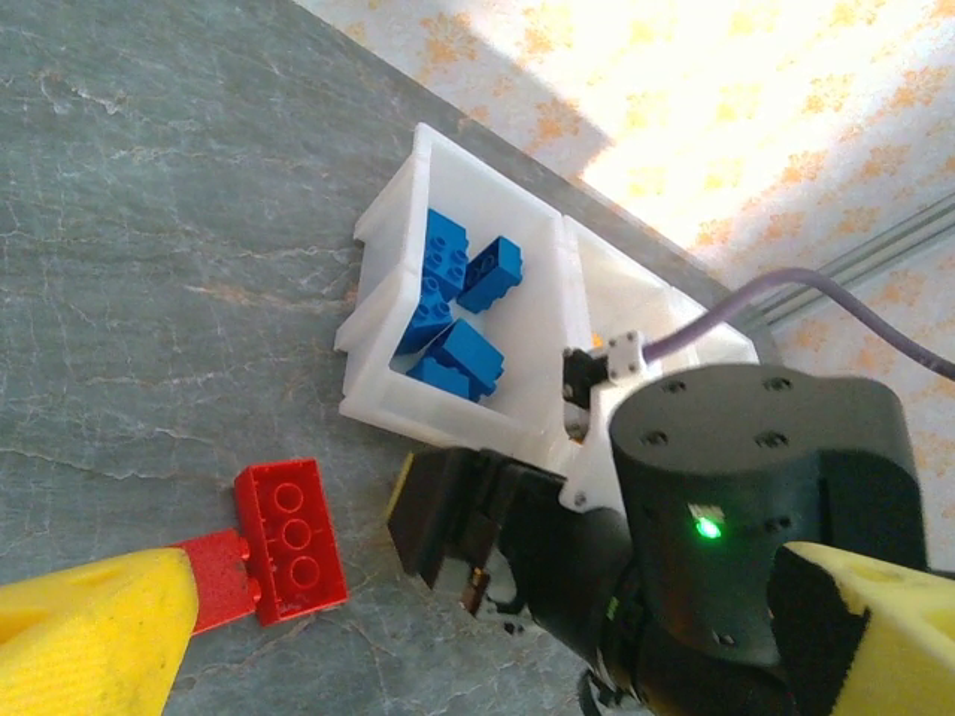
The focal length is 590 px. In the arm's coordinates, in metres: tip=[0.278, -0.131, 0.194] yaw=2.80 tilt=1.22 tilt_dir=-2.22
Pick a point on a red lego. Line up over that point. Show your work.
Red lego: at (293, 540)
Spot straight below the gripper: (152, 700)
Offset right in the picture ≈ 0.033 m
Offset up in the picture ≈ 0.062 m
Picture right, in the arm's axes = (cos(yaw), sin(yaw)) = (cos(2.80), sin(2.80)) = (-0.942, 0.335)
Picture up, in the arm's axes = (-sin(yaw), cos(yaw)) = (-0.335, -0.942)
Move = offset right × picture right + offset up × picture up = 0.033 × (-0.942, 0.335) + 0.062 × (-0.335, -0.942) = (-0.052, -0.047) m
Target = tip + move = (0.278, -0.131) + (-0.052, -0.047) = (0.226, -0.178) m
Length of the move = √((-0.052)² + (-0.047)²) = 0.070 m
Already lined up (within 0.02 m)? 0.070 ≥ 0.02, so no
